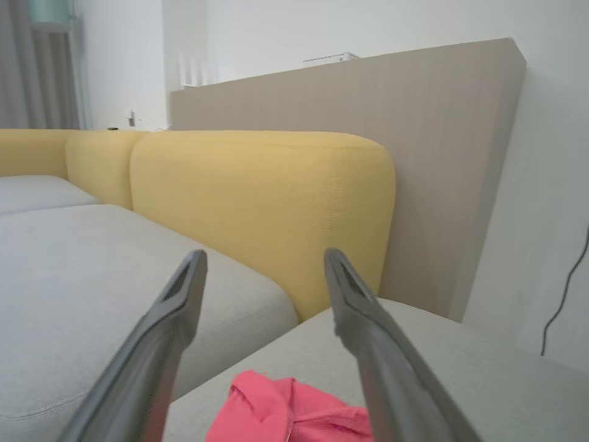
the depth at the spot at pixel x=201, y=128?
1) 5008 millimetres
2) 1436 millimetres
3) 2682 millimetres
2
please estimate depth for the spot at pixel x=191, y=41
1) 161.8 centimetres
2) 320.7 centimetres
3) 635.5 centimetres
1
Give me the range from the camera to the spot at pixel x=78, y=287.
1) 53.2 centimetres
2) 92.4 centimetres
1
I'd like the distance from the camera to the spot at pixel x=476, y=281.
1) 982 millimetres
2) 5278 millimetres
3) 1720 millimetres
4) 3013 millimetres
1
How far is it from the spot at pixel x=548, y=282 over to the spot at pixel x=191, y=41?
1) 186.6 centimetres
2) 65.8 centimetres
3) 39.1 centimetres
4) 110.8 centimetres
1
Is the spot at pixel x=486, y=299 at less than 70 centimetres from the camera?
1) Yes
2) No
2
